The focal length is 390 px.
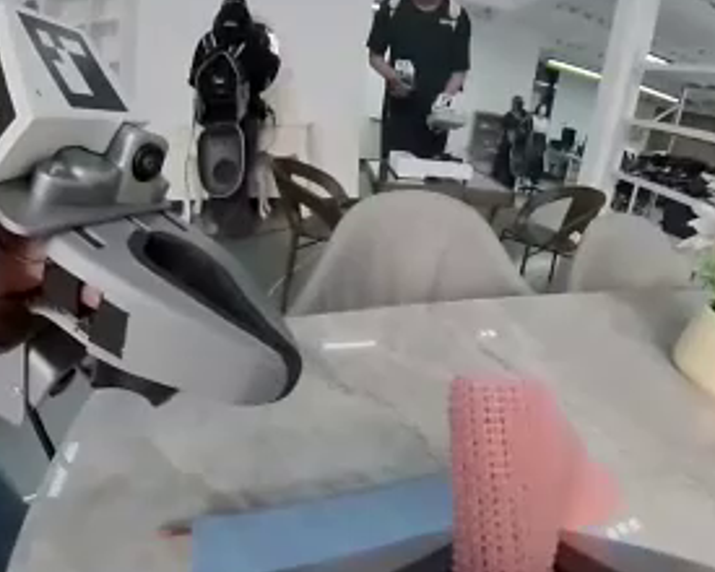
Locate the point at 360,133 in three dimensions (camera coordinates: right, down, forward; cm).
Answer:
(-2.5, -130.7, 343.7)

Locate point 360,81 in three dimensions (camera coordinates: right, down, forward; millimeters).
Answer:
(-60, -1715, 3289)

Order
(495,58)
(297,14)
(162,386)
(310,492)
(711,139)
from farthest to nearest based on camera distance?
1. (495,58)
2. (297,14)
3. (711,139)
4. (310,492)
5. (162,386)

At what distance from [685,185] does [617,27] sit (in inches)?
56.86

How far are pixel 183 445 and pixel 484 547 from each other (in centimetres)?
26.7

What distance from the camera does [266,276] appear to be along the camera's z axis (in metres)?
2.480

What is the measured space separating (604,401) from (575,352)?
80 millimetres

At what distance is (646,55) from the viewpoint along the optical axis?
224.8 centimetres

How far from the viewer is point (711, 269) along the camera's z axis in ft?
0.963

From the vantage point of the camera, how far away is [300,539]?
197 millimetres

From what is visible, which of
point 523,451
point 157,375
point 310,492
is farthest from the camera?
point 310,492

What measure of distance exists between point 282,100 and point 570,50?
3.735 metres

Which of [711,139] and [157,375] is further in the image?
[711,139]

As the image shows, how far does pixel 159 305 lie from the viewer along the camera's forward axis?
145 millimetres

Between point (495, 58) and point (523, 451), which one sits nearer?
point (523, 451)

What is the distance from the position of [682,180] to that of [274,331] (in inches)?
109.82

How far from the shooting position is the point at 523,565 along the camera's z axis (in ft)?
0.194

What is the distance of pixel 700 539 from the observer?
151 millimetres

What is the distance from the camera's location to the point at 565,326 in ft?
1.333

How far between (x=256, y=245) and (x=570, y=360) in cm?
280.7

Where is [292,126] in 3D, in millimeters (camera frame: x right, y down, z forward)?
(-551, -1242, 3179)

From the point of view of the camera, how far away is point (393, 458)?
0.833ft

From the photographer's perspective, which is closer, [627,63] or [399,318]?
[399,318]
